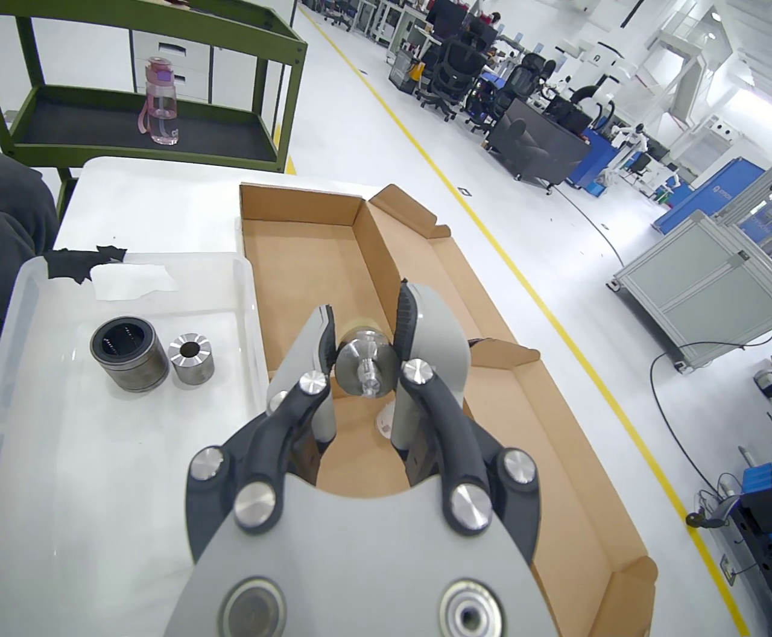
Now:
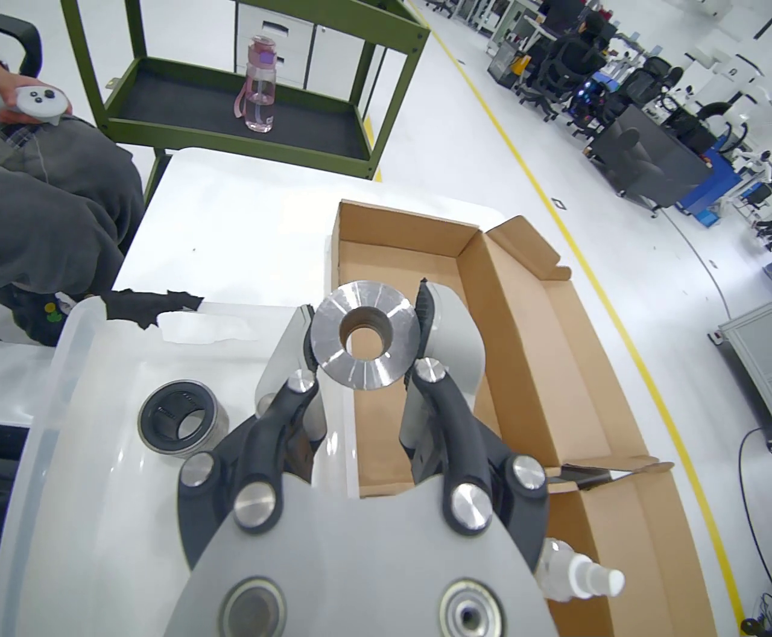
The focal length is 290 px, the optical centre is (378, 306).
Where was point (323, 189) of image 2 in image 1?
[229, 183]
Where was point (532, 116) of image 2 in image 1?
[433, 117]
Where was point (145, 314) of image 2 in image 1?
[81, 268]
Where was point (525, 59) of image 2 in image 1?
[420, 65]
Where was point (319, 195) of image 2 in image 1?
[224, 188]
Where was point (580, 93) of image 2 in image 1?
[473, 93]
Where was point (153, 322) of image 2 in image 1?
[87, 276]
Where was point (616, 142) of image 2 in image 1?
[507, 133]
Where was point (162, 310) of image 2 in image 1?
[94, 264]
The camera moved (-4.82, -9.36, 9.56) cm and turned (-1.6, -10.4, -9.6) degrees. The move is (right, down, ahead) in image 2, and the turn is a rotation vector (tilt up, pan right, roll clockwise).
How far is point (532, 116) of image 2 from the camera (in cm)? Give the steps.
In image 1: (433, 117)
Lens distortion: too large to triangulate
Depth by eye ≈ 316.2 cm
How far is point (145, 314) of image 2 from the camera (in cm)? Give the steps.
In image 1: (81, 268)
Lens distortion: too large to triangulate
Depth by eye ≈ 21.3 cm
